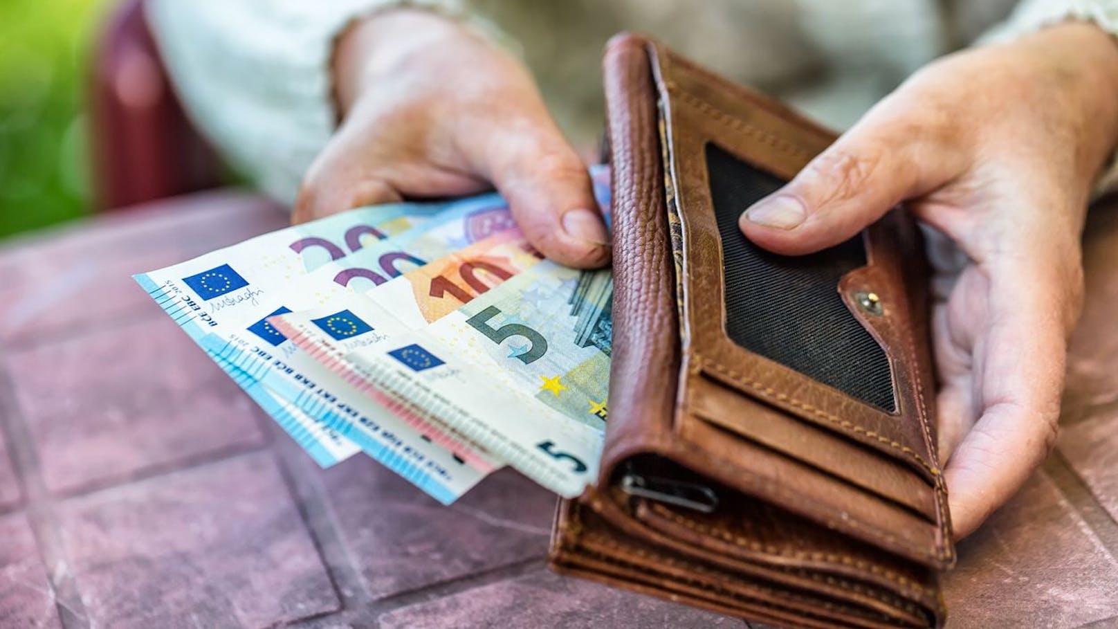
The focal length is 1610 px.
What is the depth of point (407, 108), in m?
0.500
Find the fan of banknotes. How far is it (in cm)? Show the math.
Location: (410, 342)
Edge pixels: (135, 277), (605, 382)
Size in pixels = sqrt((605 - 135)**2 + (382 - 277)**2) = 482 px
True size ~ 12.3 cm
Depth = focal length * true size / size in pixels = 1610 * 12.3 / 482 = 41.1 cm
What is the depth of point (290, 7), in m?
0.583
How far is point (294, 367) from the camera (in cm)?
40.3
